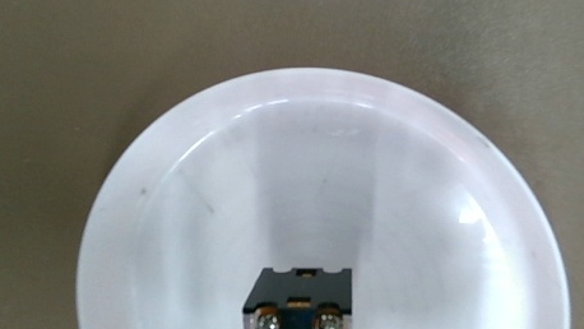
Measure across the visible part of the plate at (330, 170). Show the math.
True size ≈ 18.1 cm
Edge pixels: (81, 247), (561, 263)
Apparent size = √((561 - 81)² + (263 - 247)²) = 480 px
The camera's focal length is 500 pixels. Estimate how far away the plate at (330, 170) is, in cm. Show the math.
Distance = focal length × true size / apparent size = 500 × 18.1 / 480 = 18.9 cm
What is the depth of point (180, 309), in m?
0.201
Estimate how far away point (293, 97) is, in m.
0.173
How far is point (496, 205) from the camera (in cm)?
17.3
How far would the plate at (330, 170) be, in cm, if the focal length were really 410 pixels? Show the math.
Distance = focal length × true size / apparent size = 410 × 18.1 / 480 = 15.5 cm
